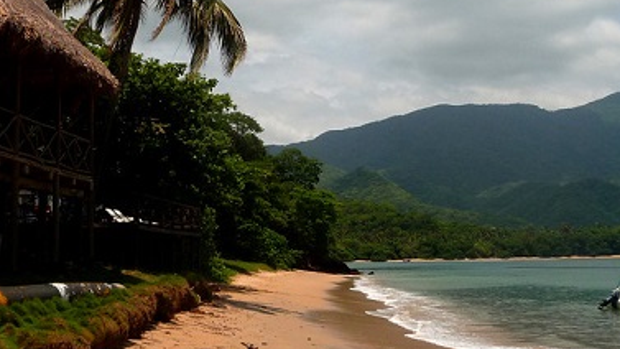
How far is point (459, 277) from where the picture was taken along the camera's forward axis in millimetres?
54666

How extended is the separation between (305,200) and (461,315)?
29125mm

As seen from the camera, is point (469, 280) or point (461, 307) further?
point (469, 280)

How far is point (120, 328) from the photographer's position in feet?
31.1

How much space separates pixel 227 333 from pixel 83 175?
16.2 ft

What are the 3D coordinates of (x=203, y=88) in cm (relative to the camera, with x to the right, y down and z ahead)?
(-308, -248, 2078)

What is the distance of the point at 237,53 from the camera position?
65.5 ft

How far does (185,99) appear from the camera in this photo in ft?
66.9

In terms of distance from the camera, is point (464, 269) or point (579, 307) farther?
point (464, 269)

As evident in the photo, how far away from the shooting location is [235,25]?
19902 mm

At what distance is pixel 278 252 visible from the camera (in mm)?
44028

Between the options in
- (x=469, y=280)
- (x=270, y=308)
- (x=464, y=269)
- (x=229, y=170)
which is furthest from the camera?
(x=464, y=269)

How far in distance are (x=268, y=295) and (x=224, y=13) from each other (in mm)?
9358

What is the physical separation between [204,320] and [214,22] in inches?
354

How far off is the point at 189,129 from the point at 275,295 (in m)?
6.99

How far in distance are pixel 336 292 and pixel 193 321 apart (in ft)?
59.8

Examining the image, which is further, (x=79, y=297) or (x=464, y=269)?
(x=464, y=269)

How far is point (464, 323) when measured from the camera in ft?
65.9

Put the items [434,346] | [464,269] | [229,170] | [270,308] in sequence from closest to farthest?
[434,346], [270,308], [229,170], [464,269]

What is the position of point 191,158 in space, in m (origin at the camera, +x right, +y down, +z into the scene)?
(-3.36, -0.44, 20.49)

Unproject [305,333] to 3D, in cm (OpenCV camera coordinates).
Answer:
(-12, 316, 1469)

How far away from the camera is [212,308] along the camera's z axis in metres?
16.5

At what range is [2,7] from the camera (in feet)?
35.3
